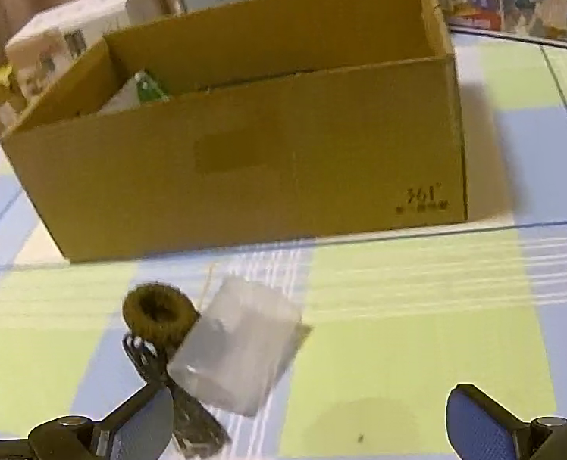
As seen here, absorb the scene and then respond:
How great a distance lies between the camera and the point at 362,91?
340mm

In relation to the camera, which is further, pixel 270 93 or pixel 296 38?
pixel 296 38

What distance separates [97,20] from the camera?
0.652 metres

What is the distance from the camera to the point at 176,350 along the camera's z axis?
332 mm

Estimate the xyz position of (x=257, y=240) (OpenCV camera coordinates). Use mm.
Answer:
(-20, 8, 431)

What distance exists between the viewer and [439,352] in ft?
1.036

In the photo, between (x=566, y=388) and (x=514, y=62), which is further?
(x=514, y=62)

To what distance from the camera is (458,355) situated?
0.310 meters

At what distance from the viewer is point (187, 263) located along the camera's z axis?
0.437m

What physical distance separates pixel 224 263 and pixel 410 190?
147 mm

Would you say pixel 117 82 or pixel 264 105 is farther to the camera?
pixel 117 82

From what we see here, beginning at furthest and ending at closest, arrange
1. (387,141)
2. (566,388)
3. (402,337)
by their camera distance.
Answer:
(387,141) > (402,337) > (566,388)

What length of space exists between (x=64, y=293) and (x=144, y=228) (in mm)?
90

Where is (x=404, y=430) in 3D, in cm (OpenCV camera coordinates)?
(6.3, 10.5, 28.0)

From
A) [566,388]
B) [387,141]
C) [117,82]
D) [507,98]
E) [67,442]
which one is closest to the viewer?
[67,442]

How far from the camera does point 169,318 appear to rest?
34.9 cm

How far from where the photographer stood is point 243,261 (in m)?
0.423

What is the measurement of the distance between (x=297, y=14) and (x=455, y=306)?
32.6 centimetres

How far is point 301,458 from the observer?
28.2 cm

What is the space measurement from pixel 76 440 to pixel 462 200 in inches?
13.50

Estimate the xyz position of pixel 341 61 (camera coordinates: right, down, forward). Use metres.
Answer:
(0.056, -0.168, 0.547)

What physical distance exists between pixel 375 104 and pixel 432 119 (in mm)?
38

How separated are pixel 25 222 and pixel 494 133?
47.2 centimetres
